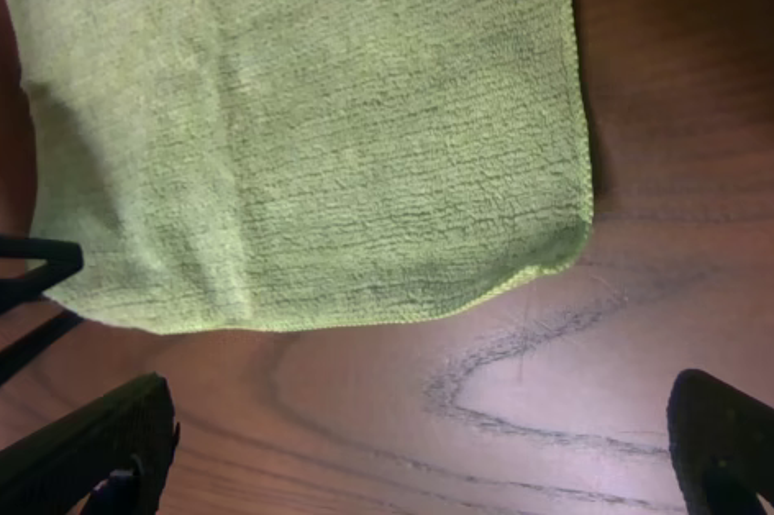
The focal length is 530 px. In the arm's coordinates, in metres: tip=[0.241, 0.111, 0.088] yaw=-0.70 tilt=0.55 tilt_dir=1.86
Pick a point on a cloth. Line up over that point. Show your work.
Cloth: pixel (299, 81)
Spot straight below the gripper: (548, 284)
Offset right in the picture: about -0.105 m
Offset up in the picture: about 0.074 m
Picture right, in the arm's axes = (cos(yaw), sin(yaw)) = (cos(-0.70), sin(-0.70)) = (0.765, -0.644)
Picture up, in the arm's axes = (-sin(yaw), cos(yaw)) = (0.644, 0.765)
Move = offset right * picture right + offset up * picture up = -0.105 * (0.765, -0.644) + 0.074 * (0.644, 0.765) = (-0.033, 0.124) m
New position = tip + move = (0.241, 0.111) + (-0.033, 0.124) = (0.208, 0.235) m
Distance to move = sqrt((-0.033)^2 + 0.124^2) = 0.128 m
Lined up to begin with (within 0.02 m)? 0.128 >= 0.02, so no
